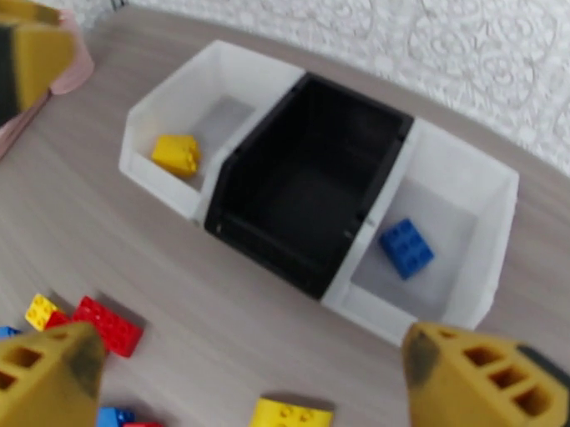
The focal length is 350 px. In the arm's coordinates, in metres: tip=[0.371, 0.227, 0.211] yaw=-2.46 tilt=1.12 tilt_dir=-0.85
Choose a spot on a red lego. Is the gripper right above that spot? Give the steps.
Red lego: pixel (118, 334)
Where the gripper would land: (280, 381)
Error right in the image ~ -0.138 m
Error up in the image ~ 0.033 m
Image right, in the arm's axes = (cos(yaw), sin(yaw)) = (cos(-2.46), sin(-2.46)) = (-0.777, -0.630)
Image up, in the arm's axes = (-sin(yaw), cos(yaw)) = (0.630, -0.777)
Move = error right * image right + error up * image up = -0.138 * (-0.777, -0.630) + 0.033 * (0.630, -0.777) = (0.128, 0.061) m
Goal = tip + move = (0.371, 0.227) + (0.128, 0.061) = (0.499, 0.288) m
Length of the move = sqrt(0.128**2 + 0.061**2) = 0.142 m
Lined up (within 0.02 m)? 0.142 >= 0.02, so no
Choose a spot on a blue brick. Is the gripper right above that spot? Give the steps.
Blue brick: pixel (401, 241)
Where the gripper would land: (280, 381)
Error right in the image ~ 0.113 m
Error up in the image ~ 0.113 m
Image right, in the arm's axes = (cos(yaw), sin(yaw)) = (cos(-2.46), sin(-2.46)) = (-0.777, -0.630)
Image up, in the arm's axes = (-sin(yaw), cos(yaw)) = (0.630, -0.777)
Move = error right * image right + error up * image up = 0.113 * (-0.777, -0.630) + 0.113 * (0.630, -0.777) = (-0.017, -0.159) m
Goal = tip + move = (0.371, 0.227) + (-0.017, -0.159) = (0.354, 0.068) m
Length of the move = sqrt((-0.017)**2 + (-0.159)**2) = 0.160 m
Lined up (within 0.02 m)? 0.160 >= 0.02, so no
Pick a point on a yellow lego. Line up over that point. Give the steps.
Yellow lego: pixel (272, 414)
Where the gripper would land: (280, 381)
Error right in the image ~ -0.006 m
Error up in the image ~ -0.028 m
Image right, in the arm's axes = (cos(yaw), sin(yaw)) = (cos(-2.46), sin(-2.46)) = (-0.777, -0.630)
Image up, in the arm's axes = (-sin(yaw), cos(yaw)) = (0.630, -0.777)
Move = error right * image right + error up * image up = -0.006 * (-0.777, -0.630) + (-0.028) * (0.630, -0.777) = (-0.013, 0.026) m
Goal = tip + move = (0.371, 0.227) + (-0.013, 0.026) = (0.358, 0.253) m
Length of the move = sqrt((-0.013)**2 + 0.026**2) = 0.029 m
Already lined up (within 0.02 m)? 0.029 >= 0.02, so no
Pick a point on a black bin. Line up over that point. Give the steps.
Black bin: pixel (297, 190)
Where the gripper would land: (280, 381)
Error right in the image ~ 0.023 m
Error up in the image ~ 0.186 m
Image right, in the arm's axes = (cos(yaw), sin(yaw)) = (cos(-2.46), sin(-2.46)) = (-0.777, -0.630)
Image up, in the arm's axes = (-sin(yaw), cos(yaw)) = (0.630, -0.777)
Move = error right * image right + error up * image up = 0.023 * (-0.777, -0.630) + 0.186 * (0.630, -0.777) = (0.099, -0.159) m
Goal = tip + move = (0.371, 0.227) + (0.099, -0.159) = (0.470, 0.068) m
Length of the move = sqrt(0.099**2 + (-0.159)**2) = 0.187 m
Already lined up (within 0.02 m)? 0.187 >= 0.02, so no
